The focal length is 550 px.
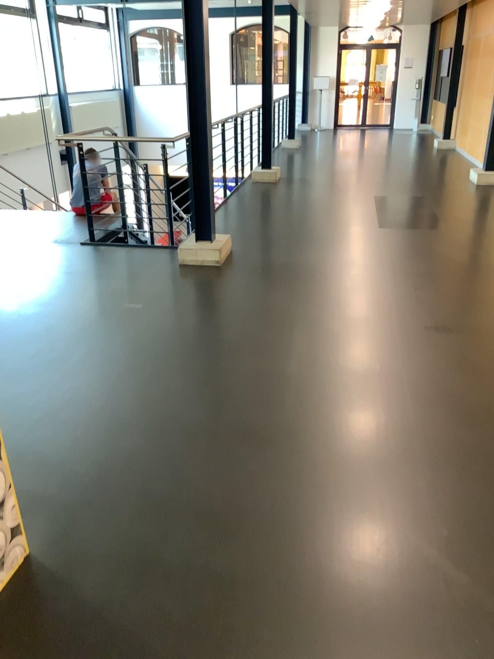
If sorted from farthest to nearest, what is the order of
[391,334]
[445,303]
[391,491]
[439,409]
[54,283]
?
[54,283] → [445,303] → [391,334] → [439,409] → [391,491]

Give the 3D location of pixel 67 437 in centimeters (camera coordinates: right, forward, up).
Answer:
(-81, 249, -52)

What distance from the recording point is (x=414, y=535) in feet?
6.39

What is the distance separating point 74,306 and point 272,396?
1.81m

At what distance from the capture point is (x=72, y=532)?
1.98 meters

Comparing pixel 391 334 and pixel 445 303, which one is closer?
pixel 391 334

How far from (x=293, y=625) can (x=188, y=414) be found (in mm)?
1198

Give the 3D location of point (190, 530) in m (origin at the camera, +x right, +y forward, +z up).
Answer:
(-0.20, 1.99, -0.75)

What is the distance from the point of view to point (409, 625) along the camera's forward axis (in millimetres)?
1626

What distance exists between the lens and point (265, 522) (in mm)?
2020

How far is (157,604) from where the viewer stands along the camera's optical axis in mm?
1700

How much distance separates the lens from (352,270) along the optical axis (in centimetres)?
448

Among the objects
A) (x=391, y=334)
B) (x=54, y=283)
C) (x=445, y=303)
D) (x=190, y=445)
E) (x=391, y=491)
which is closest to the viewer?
(x=391, y=491)

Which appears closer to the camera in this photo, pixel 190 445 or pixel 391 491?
pixel 391 491

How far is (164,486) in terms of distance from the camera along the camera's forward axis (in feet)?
7.21

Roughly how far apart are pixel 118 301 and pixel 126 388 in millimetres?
1244

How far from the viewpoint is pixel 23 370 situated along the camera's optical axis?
10.1 ft

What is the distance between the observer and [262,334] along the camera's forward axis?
136 inches

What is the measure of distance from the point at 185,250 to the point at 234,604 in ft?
11.5

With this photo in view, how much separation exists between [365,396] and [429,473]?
0.62 meters

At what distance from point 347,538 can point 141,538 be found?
0.73 metres

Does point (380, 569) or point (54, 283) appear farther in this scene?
point (54, 283)

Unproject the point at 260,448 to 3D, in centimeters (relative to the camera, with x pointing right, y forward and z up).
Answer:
(6, 242, -55)
